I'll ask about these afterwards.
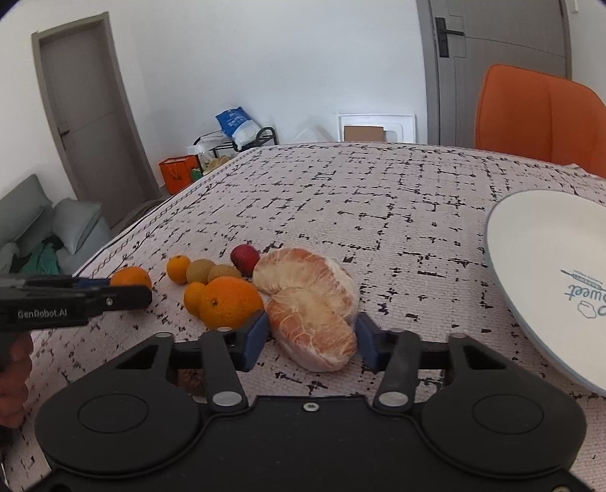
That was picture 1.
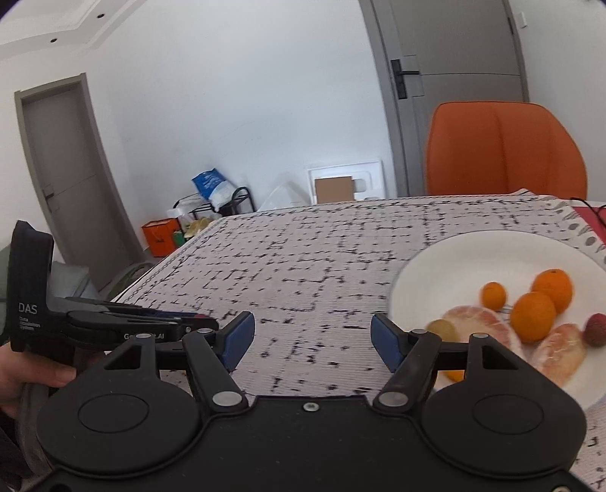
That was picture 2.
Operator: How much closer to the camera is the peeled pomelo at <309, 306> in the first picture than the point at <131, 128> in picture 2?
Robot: 180.6 centimetres
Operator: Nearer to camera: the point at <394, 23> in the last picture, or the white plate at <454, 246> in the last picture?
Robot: the white plate at <454, 246> in the last picture
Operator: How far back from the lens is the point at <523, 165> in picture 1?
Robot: 31.0 centimetres
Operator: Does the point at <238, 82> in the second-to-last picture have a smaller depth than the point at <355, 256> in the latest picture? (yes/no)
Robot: no
